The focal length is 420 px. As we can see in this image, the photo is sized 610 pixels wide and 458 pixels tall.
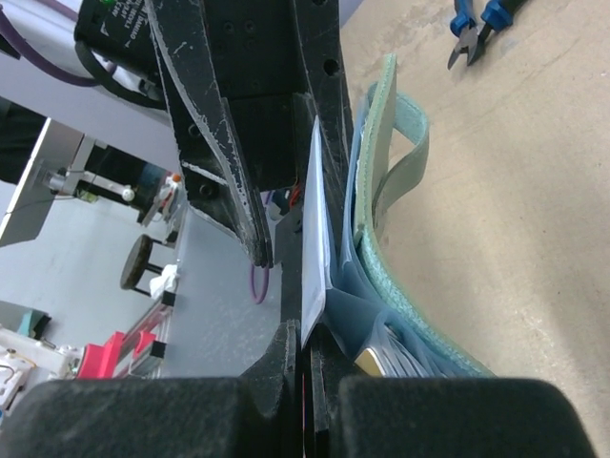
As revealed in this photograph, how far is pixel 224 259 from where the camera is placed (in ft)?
2.288

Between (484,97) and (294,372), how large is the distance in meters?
0.319

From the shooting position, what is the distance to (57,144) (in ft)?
3.862

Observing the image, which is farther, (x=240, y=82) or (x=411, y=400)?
(x=240, y=82)

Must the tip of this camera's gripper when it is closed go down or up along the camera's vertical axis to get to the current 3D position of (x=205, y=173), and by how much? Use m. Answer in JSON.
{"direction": "up", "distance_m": 0.064}

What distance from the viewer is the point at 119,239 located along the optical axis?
10.125ft

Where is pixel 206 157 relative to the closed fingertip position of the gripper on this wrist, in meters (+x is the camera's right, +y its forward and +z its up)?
(-0.047, 0.056, 0.072)

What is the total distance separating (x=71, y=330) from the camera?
2.641 meters

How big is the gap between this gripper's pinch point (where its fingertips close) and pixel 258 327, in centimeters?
36.9

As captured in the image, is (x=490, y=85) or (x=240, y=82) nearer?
(x=240, y=82)

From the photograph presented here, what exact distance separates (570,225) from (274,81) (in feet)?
0.618

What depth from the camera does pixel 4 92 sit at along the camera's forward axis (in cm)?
97.9

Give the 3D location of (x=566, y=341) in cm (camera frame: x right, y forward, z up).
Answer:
(14.1, 21.8, -6.0)

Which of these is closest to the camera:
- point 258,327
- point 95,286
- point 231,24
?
point 231,24

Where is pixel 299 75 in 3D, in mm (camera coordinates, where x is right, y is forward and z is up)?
(-2, 189, 70)

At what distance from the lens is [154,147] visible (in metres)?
1.062

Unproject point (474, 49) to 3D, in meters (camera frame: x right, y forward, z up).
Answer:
(0.143, 0.346, 0.151)

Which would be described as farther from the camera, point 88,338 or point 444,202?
point 88,338

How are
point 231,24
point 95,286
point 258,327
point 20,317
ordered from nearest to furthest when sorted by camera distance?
point 231,24
point 258,327
point 20,317
point 95,286

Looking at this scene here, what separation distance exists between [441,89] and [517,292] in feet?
0.720

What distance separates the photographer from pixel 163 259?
2.462 m

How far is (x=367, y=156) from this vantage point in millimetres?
133

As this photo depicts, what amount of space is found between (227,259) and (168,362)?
0.237 metres

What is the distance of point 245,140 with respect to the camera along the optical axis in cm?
19.9

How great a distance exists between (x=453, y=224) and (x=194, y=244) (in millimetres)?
666

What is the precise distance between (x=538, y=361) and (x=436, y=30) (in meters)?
0.350

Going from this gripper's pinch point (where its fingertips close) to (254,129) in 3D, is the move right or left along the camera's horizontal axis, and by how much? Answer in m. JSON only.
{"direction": "left", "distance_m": 0.024}
